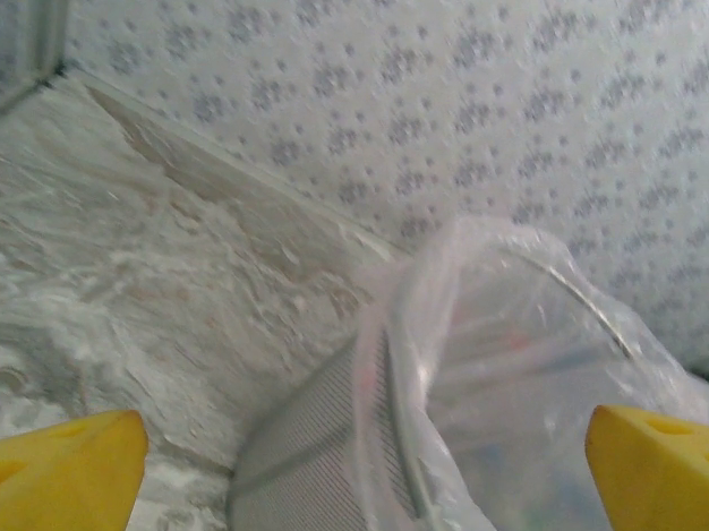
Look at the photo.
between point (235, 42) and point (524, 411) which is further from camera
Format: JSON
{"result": "point (235, 42)"}
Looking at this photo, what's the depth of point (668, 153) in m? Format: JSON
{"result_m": 0.569}
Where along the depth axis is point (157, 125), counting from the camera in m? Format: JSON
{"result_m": 0.581}
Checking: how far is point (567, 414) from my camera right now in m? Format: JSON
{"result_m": 0.360}
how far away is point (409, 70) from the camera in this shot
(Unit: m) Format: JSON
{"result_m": 0.533}
